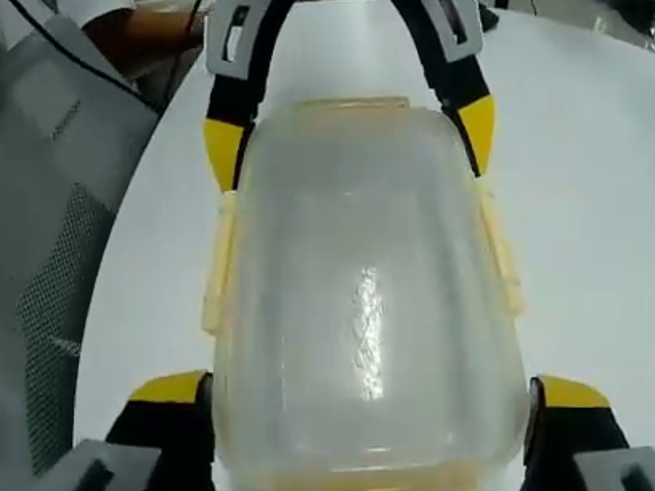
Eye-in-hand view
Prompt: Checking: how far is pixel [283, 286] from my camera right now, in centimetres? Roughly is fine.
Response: 12

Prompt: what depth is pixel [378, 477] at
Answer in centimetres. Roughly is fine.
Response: 9

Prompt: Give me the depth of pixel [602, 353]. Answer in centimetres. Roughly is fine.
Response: 15

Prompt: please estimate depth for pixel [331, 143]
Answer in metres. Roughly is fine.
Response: 0.14

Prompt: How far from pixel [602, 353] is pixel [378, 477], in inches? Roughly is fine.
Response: 7

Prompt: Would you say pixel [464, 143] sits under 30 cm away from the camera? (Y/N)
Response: Y

